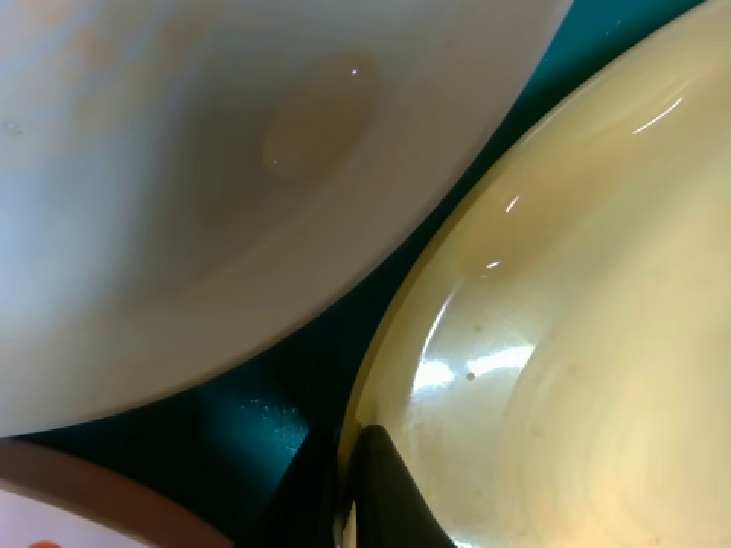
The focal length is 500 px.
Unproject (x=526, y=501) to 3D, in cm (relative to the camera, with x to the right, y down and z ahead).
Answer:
(3.3, 4.7, 10.2)

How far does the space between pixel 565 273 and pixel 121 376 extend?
78 millimetres

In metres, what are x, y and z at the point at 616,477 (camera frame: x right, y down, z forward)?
(0.052, 0.042, 0.104)

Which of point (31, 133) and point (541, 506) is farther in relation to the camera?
point (541, 506)

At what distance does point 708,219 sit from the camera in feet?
0.289

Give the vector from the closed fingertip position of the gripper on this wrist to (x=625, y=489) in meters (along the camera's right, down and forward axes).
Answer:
(0.060, 0.012, 0.011)

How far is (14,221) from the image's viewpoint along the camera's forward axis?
78mm

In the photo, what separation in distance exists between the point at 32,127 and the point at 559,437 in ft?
0.353

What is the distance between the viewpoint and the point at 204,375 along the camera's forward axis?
7.9cm

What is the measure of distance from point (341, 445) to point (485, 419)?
2.7 centimetres

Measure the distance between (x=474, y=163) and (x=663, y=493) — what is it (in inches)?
3.33

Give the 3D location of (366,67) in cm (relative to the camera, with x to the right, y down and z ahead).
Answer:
(0.0, -3.1, 7.4)

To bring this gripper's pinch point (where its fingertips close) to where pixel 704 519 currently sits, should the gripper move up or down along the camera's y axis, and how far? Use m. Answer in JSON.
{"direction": "down", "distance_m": 0.021}

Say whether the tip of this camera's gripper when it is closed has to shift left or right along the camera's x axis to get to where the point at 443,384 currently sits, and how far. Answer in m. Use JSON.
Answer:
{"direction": "right", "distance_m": 0.019}

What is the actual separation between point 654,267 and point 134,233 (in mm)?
90

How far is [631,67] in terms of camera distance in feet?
0.250

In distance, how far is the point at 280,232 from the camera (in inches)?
3.13

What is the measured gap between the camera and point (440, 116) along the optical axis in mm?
74

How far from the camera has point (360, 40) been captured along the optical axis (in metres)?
0.074

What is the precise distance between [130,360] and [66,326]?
13 millimetres

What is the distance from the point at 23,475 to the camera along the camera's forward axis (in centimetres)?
7.7

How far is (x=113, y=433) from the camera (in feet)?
0.302

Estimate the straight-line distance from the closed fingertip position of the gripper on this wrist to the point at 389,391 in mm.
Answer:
16

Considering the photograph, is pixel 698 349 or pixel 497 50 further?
pixel 698 349
